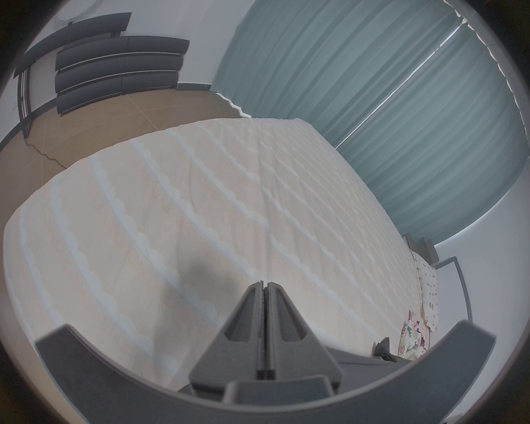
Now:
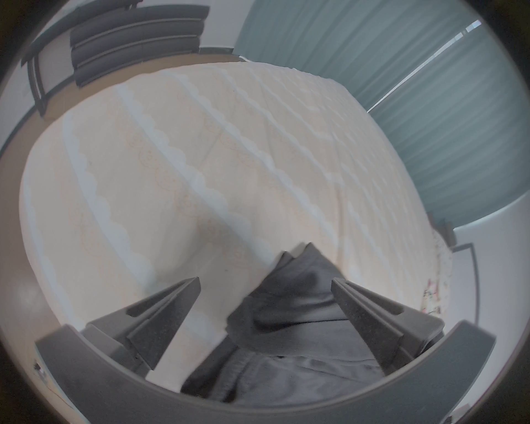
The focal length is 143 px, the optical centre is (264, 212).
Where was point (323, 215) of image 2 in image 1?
hidden
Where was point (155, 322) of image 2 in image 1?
on the gripper
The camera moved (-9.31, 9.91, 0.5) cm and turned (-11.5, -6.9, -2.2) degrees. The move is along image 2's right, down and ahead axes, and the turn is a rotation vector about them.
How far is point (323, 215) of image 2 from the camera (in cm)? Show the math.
Same point in image 1: hidden, so can't triangulate
Estimated depth ≈ 16.8 cm
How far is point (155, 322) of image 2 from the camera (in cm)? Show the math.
Same point in image 1: it moves with the camera, so can't triangulate
Estimated depth ≈ 4.3 cm
